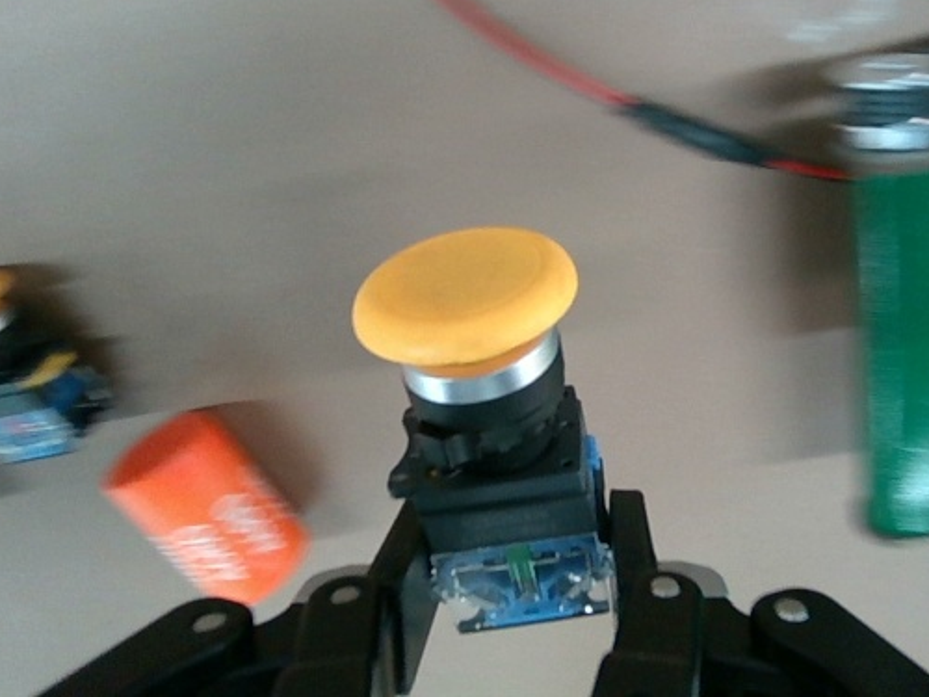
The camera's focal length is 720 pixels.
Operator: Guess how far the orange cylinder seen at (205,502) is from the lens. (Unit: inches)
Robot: 12.0
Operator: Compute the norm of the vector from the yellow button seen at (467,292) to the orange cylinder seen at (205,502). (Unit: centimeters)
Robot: 25.0
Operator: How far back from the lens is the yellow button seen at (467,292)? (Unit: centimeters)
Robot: 12.0
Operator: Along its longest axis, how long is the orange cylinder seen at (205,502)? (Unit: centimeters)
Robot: 9.0
